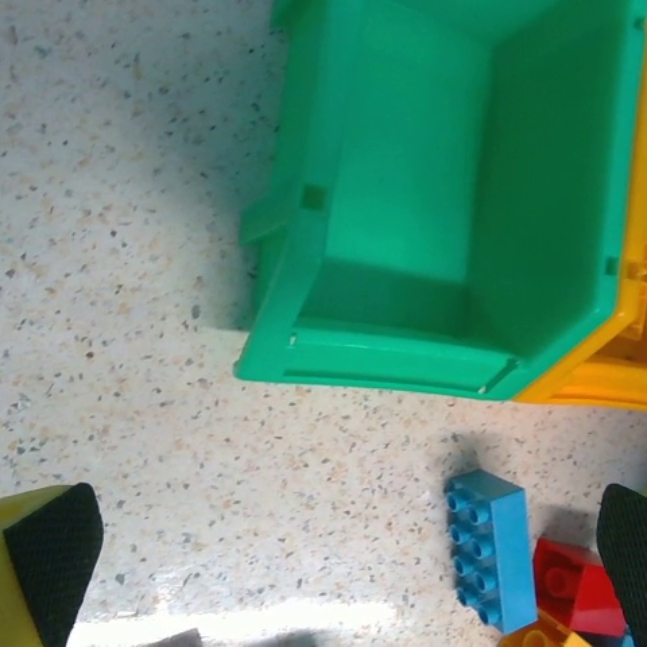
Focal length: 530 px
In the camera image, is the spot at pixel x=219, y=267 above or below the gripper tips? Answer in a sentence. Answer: The spot at pixel x=219, y=267 appears above the gripper tips in the camera image.
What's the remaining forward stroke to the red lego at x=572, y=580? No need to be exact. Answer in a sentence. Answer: Measured along the approach axis, the fingertips are short of the red lego at x=572, y=580 by 0.10 meters.
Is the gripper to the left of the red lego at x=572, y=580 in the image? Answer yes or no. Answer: yes
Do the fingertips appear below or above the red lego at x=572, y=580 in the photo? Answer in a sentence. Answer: In the photo, the fingertips are above the red lego at x=572, y=580.
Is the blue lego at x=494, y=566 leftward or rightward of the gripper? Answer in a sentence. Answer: Aligning the TCP with the blue lego at x=494, y=566 requires a shift to the right.
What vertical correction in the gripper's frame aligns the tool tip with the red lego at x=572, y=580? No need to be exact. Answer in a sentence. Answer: The gripper's vertical error to the red lego at x=572, y=580, expressed in its own frame, is 0.15 meters down.
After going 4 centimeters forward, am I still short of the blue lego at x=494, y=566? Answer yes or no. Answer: yes
